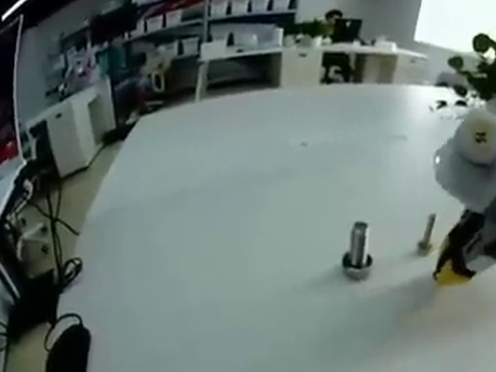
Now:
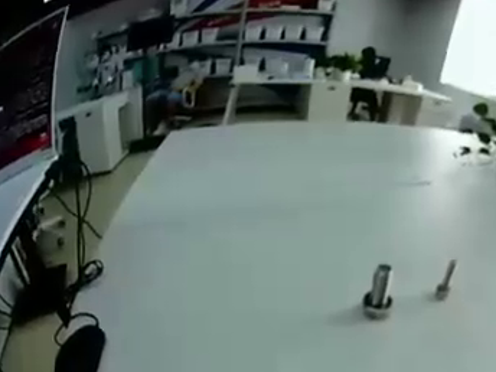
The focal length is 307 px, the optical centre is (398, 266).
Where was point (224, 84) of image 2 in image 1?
[192, 63]
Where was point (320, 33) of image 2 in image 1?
[288, 2]
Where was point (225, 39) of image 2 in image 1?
[191, 19]
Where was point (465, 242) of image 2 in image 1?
[445, 196]
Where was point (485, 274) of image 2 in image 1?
hidden
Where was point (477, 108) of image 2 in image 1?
[452, 62]
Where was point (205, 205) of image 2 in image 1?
[178, 185]
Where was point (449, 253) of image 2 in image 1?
[428, 207]
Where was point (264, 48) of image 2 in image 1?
[231, 22]
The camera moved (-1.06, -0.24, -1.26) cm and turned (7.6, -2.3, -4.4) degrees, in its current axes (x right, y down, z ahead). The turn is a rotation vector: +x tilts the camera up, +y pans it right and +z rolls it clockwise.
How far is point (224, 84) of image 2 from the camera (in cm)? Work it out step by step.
Match in image 1: (192, 63)
Lens distortion: too large to triangulate
Depth ≈ 356.7 cm
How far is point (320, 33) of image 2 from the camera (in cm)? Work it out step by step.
Match in image 1: (288, 2)
Lens distortion: too large to triangulate
Depth ≈ 405.5 cm
